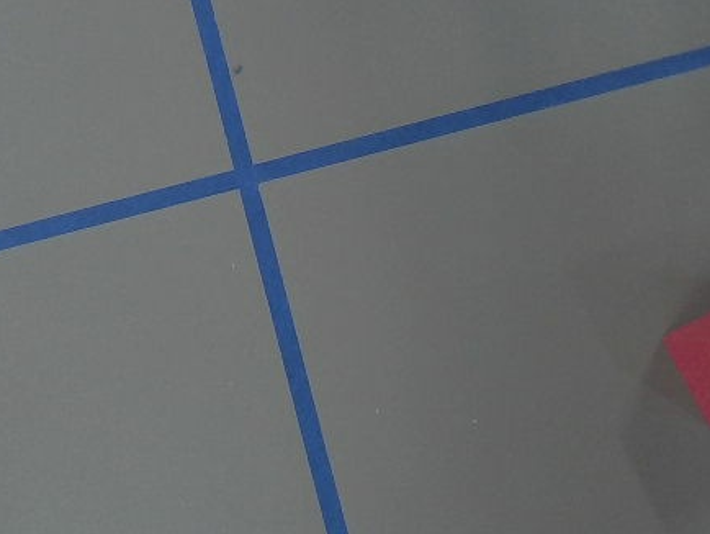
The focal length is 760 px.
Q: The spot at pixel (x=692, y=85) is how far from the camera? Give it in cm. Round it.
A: It's about 39 cm away.
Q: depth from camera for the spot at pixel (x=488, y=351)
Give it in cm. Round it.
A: About 39 cm.
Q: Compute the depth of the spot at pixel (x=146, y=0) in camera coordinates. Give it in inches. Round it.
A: Looks like 15 in.
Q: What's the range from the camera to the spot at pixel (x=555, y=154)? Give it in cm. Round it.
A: I'd estimate 39 cm.
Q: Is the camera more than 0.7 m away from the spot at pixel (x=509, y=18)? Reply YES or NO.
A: NO
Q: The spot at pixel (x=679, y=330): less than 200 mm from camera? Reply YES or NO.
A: NO
